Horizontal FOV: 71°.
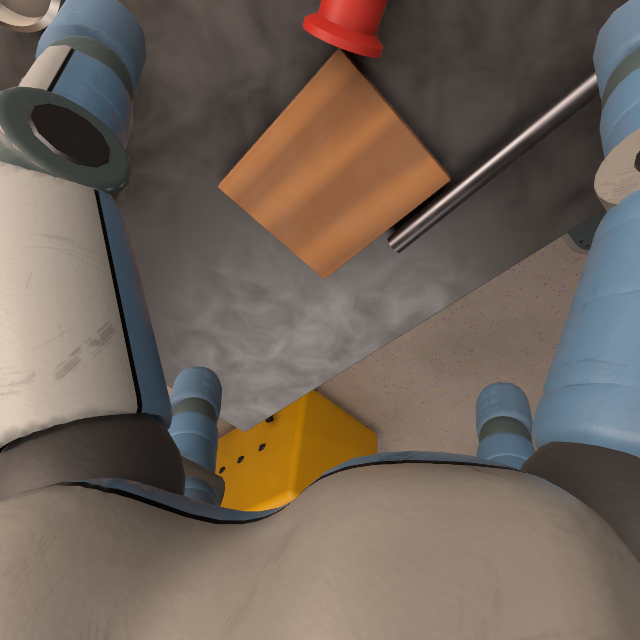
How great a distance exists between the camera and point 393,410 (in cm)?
190.7

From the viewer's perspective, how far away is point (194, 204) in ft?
1.636

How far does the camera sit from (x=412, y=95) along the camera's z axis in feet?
1.340

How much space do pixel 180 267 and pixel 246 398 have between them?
252mm

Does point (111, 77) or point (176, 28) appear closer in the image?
point (111, 77)

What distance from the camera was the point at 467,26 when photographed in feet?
1.218

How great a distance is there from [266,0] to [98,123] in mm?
374

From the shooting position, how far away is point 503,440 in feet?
0.516

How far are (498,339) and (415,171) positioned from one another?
4.279 feet

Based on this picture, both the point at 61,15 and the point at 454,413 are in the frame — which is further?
the point at 454,413

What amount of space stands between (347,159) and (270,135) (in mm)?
78

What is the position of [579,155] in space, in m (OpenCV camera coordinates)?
(0.251, -0.159, 0.430)

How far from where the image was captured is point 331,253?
50.8 centimetres

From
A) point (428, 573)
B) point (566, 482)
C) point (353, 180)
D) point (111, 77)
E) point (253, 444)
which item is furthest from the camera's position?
point (253, 444)

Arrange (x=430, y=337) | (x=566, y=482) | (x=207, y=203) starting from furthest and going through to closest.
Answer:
1. (x=430, y=337)
2. (x=207, y=203)
3. (x=566, y=482)

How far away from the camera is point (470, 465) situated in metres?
0.037

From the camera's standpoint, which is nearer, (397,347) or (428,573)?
(428,573)

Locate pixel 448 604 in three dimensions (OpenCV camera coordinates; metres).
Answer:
(0.008, 0.018, 0.027)

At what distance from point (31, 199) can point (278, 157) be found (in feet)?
1.334

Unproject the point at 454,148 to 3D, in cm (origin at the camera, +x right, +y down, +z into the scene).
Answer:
(13.2, -16.8, 43.5)

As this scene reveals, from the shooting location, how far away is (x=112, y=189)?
7.4 centimetres

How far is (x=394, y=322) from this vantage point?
1.914ft

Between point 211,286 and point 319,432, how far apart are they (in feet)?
4.102
